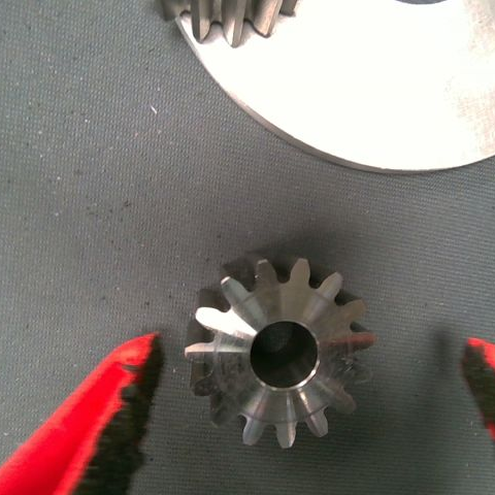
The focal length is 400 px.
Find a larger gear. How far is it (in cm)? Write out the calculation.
Position in the image: (298, 370)
Edge pixels: (250, 444), (304, 259)
Size in pixels = sqrt((304 - 250)^2 + (444 - 259)^2) = 193 px
Real size ≈ 4.2 cm
Depth = focal length * real size / size in pixels = 400 * 4.2 / 193 = 8.7 cm
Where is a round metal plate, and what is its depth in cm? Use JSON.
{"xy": [388, 85], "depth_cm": 10.7}
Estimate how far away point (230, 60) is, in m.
0.100
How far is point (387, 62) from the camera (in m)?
0.106
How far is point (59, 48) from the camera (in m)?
0.099
